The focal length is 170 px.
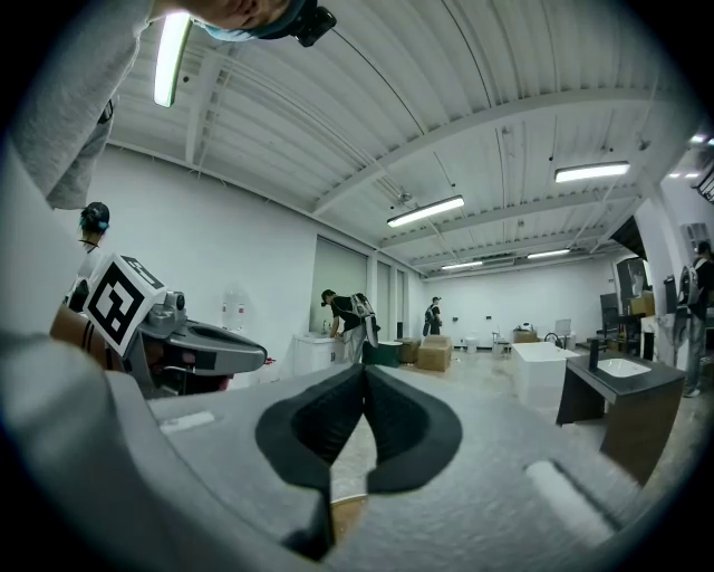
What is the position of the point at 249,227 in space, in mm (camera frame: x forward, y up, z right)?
(2112, 776, -1588)

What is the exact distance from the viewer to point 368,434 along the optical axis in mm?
1310

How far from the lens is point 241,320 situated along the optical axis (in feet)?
5.839

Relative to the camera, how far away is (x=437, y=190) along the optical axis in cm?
226.4

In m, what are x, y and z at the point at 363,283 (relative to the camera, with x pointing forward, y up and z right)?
(4.023, -0.039, 0.071)

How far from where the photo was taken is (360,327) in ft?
7.912

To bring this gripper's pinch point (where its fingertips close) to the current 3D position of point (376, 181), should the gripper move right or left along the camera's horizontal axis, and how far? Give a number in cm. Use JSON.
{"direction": "right", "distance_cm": 24.0}

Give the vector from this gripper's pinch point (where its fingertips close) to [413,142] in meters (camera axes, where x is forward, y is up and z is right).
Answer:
(1.375, 1.556, 0.581)

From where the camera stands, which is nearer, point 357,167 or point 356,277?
point 357,167

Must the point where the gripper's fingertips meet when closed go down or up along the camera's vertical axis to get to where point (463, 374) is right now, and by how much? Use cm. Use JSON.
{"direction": "down", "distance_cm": 179.6}

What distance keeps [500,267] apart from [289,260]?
5669mm

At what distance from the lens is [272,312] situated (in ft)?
7.413

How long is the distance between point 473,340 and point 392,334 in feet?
8.887

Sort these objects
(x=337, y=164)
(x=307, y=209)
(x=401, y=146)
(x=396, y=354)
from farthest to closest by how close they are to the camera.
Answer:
(x=396, y=354) > (x=307, y=209) > (x=337, y=164) > (x=401, y=146)

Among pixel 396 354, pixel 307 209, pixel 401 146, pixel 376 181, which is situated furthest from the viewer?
pixel 396 354

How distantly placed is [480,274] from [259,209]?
19.843ft

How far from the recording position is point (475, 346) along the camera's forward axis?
15.060 ft

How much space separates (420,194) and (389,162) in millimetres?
961

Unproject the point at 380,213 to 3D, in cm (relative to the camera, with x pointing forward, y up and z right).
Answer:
(300.0, 125.4, 38.6)

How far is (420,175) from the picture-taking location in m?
2.027

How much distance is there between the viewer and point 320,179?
220.5 centimetres

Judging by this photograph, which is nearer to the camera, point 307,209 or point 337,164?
point 337,164

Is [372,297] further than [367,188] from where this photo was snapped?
Yes

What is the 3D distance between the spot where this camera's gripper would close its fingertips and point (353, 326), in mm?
2357

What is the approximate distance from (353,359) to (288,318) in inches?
45.03

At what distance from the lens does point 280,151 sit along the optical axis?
1.670m

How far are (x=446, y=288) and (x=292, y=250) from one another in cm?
510.3
